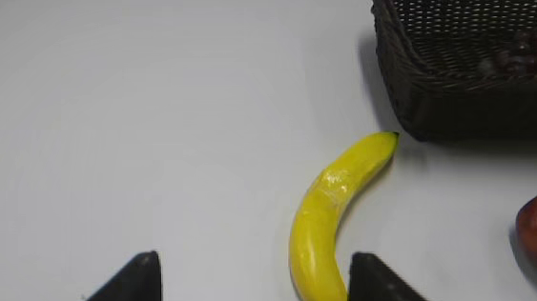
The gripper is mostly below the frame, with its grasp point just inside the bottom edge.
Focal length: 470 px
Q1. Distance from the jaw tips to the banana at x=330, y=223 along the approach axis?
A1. Approximately 9 inches

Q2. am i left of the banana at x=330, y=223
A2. Yes

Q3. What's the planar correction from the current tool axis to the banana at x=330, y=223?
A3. Right 2 inches, down 4 inches

